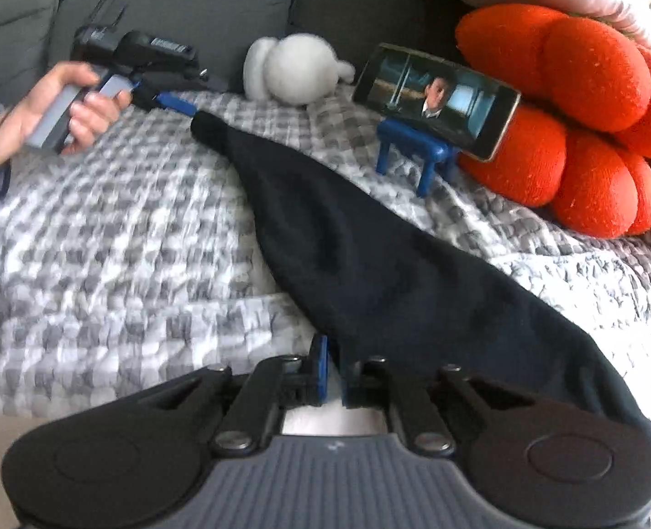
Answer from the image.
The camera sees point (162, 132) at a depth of 38.7 centimetres.
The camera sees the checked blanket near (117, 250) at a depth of 23.7 centimetres.
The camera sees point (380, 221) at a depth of 23.3 centimetres.
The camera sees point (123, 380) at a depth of 15.4 centimetres.
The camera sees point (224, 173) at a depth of 32.2 centimetres.
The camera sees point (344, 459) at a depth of 5.4 centimetres.
